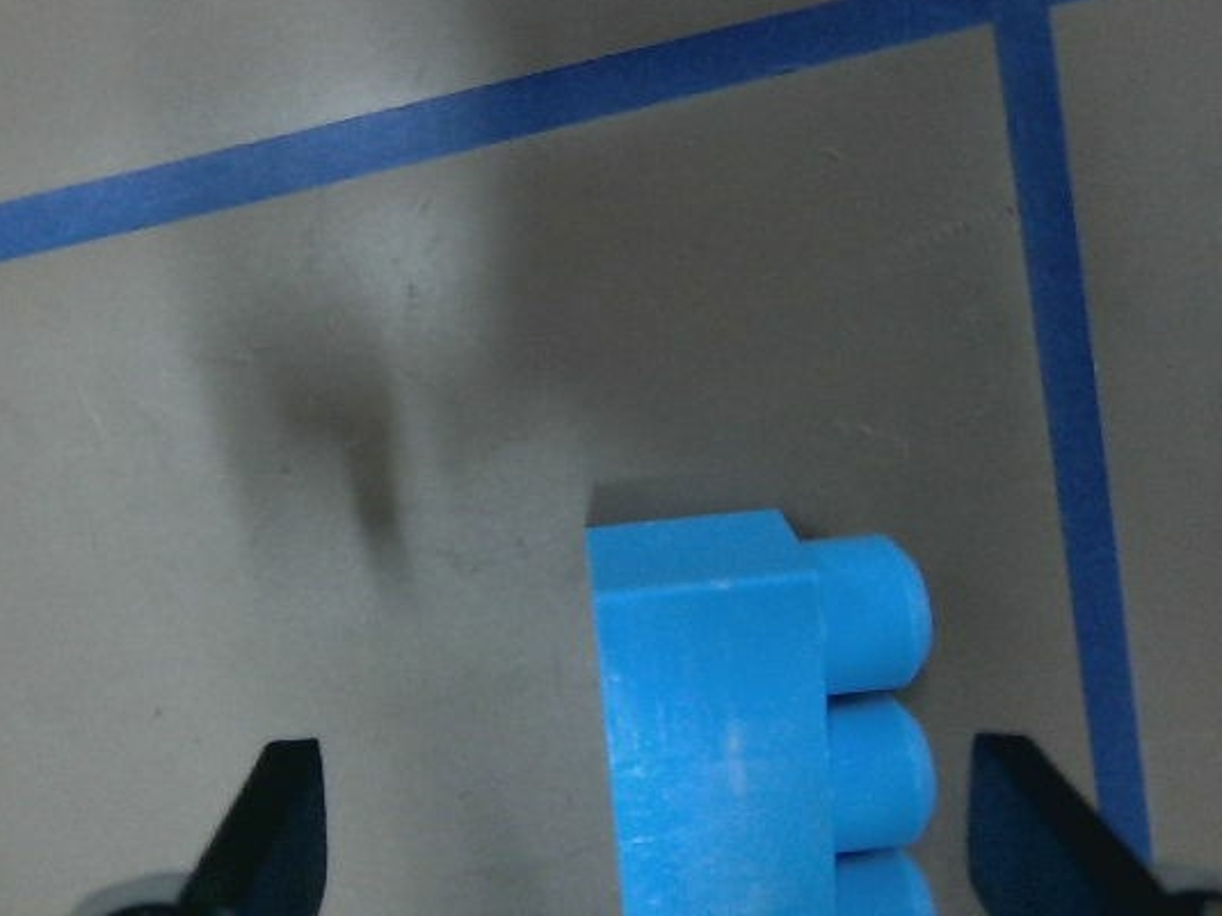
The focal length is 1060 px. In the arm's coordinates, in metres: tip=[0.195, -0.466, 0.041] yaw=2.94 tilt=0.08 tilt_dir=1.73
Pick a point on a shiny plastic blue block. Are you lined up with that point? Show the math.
Shiny plastic blue block: at (770, 773)
Spot straight below the gripper: (642, 697)
Gap right in the image ≈ 0.022 m
Gap up in the image ≈ -0.015 m
Image right, in the arm's axes = (cos(yaw), sin(yaw)) = (cos(2.94), sin(2.94)) = (-0.980, 0.200)
Image up, in the arm's axes = (-sin(yaw), cos(yaw)) = (-0.200, -0.980)
Move = gap right * image right + gap up * image up = 0.022 * (-0.980, 0.200) + (-0.015) * (-0.200, -0.980) = (-0.019, 0.019) m
New position = tip + move = (0.195, -0.466) + (-0.019, 0.019) = (0.176, -0.447) m
Length of the move = sqrt((-0.019)^2 + 0.019^2) = 0.027 m
Lined up (within 0.02 m)? 0.027 >= 0.02, so no
